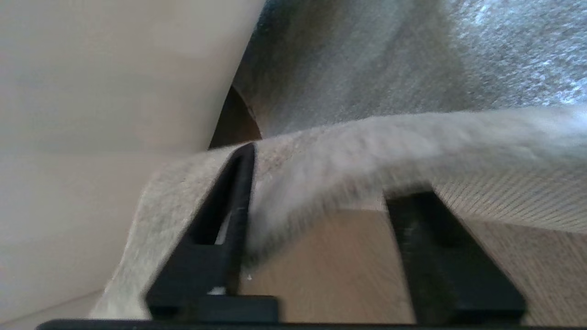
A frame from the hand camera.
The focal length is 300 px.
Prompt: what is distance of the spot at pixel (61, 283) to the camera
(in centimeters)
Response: 46.7 cm

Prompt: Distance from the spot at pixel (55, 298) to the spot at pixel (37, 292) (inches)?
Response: 2.4 in

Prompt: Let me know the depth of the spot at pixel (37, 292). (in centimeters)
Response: 44.8 cm

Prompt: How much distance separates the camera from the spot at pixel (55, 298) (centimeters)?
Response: 49.8 cm

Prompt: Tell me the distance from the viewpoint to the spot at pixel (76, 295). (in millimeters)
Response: 535 mm

